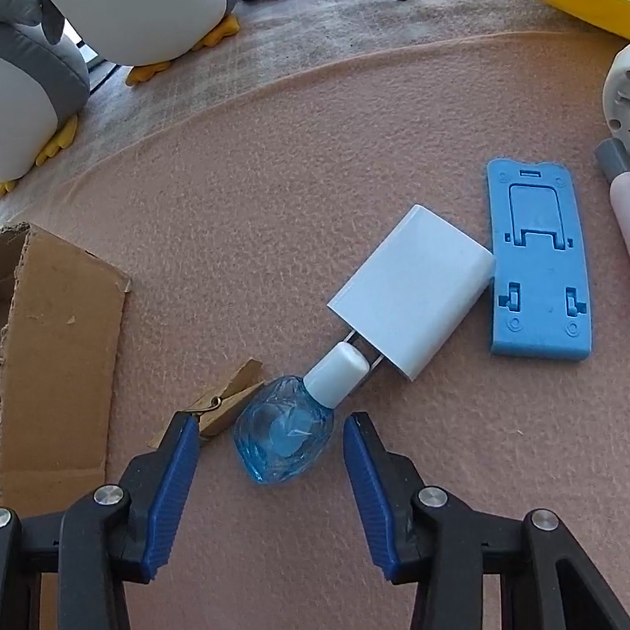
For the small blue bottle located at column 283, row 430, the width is 0.026 m.
